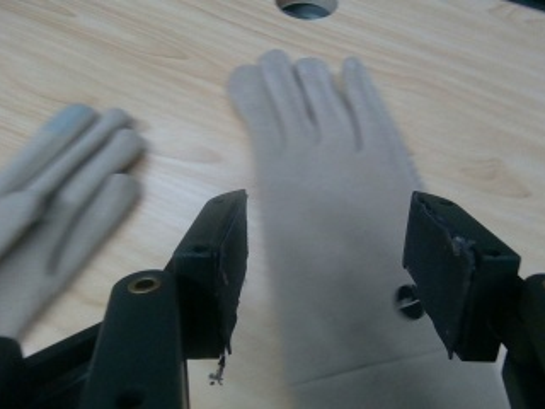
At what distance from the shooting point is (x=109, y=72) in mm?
248

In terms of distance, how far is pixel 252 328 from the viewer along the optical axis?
0.165 meters

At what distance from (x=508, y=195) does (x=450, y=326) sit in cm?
15.6

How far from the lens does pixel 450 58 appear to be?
257 mm

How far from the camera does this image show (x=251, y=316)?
0.167 m

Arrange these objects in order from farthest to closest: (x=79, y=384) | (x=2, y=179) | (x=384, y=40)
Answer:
1. (x=384, y=40)
2. (x=2, y=179)
3. (x=79, y=384)

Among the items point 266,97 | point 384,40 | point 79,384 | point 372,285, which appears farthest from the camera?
point 384,40

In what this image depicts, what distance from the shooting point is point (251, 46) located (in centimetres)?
26.2

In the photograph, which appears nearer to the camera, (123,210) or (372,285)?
(372,285)

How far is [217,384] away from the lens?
6.05 inches

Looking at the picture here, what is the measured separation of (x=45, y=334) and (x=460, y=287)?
0.554 ft

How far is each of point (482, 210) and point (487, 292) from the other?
14.5 centimetres

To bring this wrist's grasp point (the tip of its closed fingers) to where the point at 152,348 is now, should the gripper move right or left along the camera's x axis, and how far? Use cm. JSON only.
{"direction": "left", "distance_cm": 3.2}

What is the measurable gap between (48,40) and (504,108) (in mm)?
313

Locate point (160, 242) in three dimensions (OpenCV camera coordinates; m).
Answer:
(-0.055, 0.019, 0.186)

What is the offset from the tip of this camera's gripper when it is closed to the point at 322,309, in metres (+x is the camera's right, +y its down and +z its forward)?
(0.007, 0.037, 0.042)

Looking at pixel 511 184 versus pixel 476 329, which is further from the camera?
pixel 511 184

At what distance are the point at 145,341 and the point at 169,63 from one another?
9.20 inches

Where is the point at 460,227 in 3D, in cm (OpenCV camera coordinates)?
(4.1, 0.5, 7.9)

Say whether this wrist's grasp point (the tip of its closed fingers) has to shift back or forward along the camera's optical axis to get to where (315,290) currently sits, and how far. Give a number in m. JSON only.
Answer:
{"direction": "forward", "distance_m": 0.047}

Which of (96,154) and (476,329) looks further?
(96,154)

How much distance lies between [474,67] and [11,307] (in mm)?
304

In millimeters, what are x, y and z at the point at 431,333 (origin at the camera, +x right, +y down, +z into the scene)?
(66, 53, 149)

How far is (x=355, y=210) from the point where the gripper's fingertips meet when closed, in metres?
0.066

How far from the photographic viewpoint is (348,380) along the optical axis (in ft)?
0.463

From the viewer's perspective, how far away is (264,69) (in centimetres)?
23.1

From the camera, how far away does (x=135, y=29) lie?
0.270 metres
